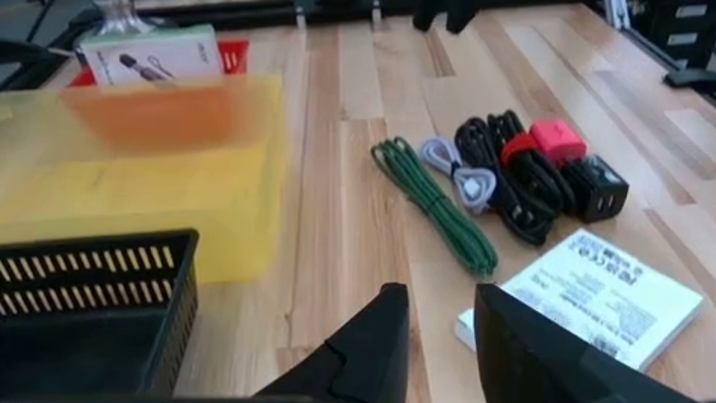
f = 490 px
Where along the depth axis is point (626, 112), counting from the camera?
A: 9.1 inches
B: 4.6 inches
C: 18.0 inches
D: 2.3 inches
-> C
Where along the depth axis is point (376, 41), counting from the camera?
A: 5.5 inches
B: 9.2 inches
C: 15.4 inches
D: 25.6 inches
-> D
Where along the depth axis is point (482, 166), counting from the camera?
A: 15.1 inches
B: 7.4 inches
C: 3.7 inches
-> A
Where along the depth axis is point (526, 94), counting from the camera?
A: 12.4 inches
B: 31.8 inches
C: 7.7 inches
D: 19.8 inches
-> D
